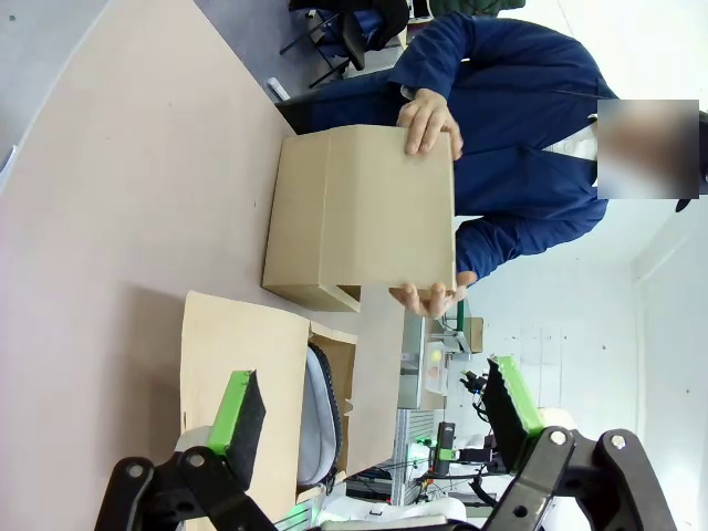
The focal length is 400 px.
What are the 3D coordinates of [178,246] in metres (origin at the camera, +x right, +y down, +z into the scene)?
(-0.190, -0.027, 0.408)

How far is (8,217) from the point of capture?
22.2cm

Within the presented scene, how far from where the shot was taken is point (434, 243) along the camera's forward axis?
20.71 inches

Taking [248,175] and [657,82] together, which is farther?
[657,82]

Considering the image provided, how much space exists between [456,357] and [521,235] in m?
2.484

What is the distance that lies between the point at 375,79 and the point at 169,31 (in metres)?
0.440

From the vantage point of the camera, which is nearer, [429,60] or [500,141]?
[429,60]

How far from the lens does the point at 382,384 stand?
1.077 meters

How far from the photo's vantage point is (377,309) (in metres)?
1.047

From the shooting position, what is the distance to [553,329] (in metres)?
3.306

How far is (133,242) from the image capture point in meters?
0.349

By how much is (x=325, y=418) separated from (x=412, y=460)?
1741 mm

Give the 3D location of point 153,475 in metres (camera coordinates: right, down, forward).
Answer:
(-0.050, 0.051, 0.083)

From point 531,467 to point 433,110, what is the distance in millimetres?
546

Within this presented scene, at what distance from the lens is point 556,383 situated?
313.5 cm

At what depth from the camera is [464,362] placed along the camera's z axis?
324.2 centimetres

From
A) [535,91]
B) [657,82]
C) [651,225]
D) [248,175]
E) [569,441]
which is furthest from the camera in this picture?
[651,225]

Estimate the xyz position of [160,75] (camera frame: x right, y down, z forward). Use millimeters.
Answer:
(-210, -213, 366)

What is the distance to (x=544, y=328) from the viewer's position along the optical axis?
3.344 meters

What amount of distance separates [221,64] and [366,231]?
298mm

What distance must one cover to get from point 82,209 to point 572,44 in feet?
2.659

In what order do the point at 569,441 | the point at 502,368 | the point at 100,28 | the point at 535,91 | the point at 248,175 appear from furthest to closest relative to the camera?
the point at 535,91 > the point at 248,175 > the point at 100,28 > the point at 502,368 > the point at 569,441

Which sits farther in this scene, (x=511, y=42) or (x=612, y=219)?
(x=612, y=219)
